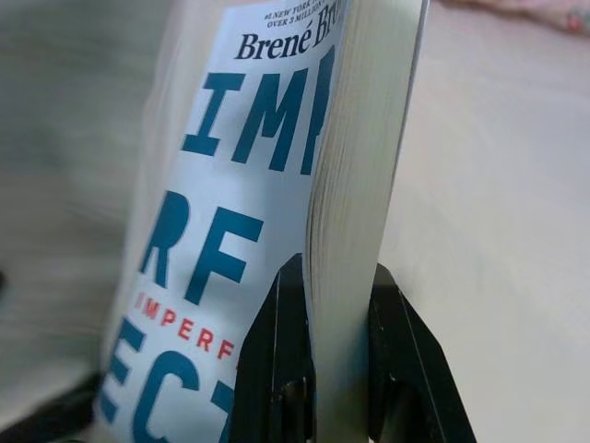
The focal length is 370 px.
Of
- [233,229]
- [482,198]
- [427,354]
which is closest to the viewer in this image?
[427,354]

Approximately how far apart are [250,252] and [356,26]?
8.8 cm

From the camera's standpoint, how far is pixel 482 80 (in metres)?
0.275

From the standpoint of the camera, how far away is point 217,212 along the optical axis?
149 millimetres

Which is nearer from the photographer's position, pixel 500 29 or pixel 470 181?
pixel 470 181

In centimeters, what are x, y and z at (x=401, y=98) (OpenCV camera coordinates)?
(2.1, -2.4, 7.3)

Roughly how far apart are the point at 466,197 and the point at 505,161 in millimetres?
46

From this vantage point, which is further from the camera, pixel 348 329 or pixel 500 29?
pixel 500 29

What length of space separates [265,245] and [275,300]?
0.201 feet

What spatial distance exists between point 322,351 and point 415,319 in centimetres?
1.9

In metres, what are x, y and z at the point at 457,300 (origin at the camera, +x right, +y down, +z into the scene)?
(0.096, 0.048, 0.222)

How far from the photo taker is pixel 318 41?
0.141 m

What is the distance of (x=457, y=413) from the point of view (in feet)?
0.199

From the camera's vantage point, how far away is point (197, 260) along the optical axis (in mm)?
146

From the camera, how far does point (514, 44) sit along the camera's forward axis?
29.3cm

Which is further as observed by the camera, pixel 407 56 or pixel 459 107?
pixel 459 107

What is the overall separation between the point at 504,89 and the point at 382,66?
10.18 inches

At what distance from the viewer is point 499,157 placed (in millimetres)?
260

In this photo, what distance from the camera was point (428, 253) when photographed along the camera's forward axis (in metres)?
0.226

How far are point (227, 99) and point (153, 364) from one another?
11.4 cm

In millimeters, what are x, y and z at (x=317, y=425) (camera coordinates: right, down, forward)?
(4, 39, 71)

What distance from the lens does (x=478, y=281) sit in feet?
0.753

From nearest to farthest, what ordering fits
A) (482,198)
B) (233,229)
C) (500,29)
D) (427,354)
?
1. (427,354)
2. (233,229)
3. (482,198)
4. (500,29)
